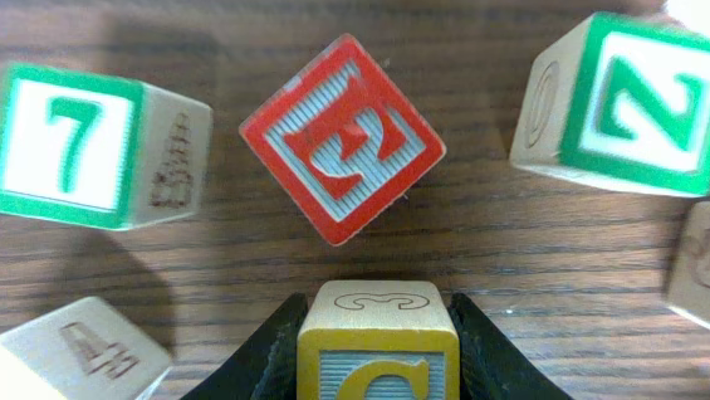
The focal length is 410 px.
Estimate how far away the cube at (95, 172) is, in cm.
8.1
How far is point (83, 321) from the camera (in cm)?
10.0
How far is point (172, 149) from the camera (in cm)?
9.1
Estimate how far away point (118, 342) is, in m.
0.101
